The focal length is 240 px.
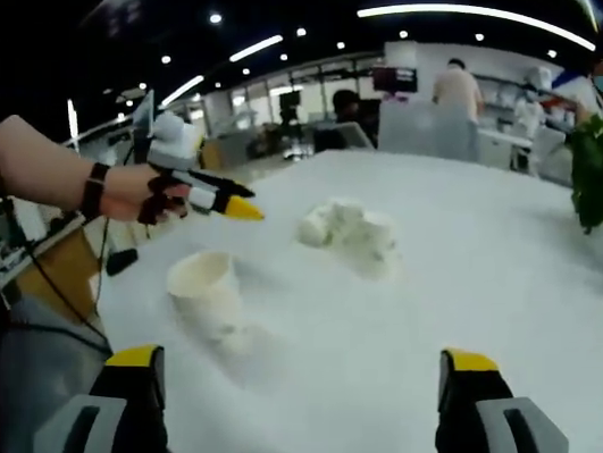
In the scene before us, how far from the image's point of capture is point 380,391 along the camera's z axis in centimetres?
17.5

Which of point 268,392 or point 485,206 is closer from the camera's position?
point 268,392

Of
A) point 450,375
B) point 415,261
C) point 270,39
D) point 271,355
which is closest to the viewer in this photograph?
point 450,375

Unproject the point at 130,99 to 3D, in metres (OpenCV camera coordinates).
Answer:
(-3.852, -3.004, 3.888)

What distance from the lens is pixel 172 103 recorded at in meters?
4.829

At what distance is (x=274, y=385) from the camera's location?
0.651ft

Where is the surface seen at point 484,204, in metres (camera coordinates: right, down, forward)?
(0.458, -0.065, 0.478)

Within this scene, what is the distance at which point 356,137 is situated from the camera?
208.6cm

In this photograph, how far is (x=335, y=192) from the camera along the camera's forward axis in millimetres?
652

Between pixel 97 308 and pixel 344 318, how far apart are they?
464 mm

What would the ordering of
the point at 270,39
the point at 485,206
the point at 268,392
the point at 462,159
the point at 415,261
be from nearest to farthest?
the point at 268,392 → the point at 415,261 → the point at 485,206 → the point at 462,159 → the point at 270,39

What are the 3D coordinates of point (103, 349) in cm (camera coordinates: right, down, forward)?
(-30.4, 17.9, 23.9)

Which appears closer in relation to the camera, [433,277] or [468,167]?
[433,277]

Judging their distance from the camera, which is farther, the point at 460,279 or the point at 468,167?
the point at 468,167

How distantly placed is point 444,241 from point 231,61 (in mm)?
5380

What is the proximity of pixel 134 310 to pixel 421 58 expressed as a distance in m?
5.406

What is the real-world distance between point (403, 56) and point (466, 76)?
9.945 feet

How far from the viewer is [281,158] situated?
16.906 ft

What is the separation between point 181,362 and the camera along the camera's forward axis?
227 millimetres

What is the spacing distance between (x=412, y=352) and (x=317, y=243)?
24.4 centimetres

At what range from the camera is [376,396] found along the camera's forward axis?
171 mm

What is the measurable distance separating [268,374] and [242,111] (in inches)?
236.74

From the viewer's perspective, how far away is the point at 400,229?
0.428 meters
